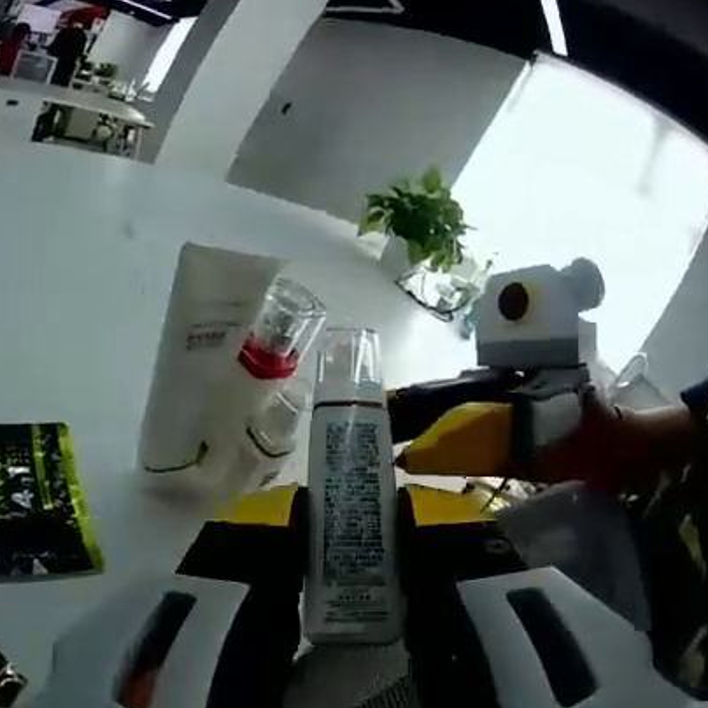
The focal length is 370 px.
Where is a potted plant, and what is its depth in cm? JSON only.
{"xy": [417, 211], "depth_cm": 113.5}
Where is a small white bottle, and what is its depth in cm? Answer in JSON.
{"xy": [354, 601], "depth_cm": 7.1}
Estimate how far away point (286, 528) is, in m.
0.079
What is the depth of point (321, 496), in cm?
10.2
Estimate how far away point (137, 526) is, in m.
0.188
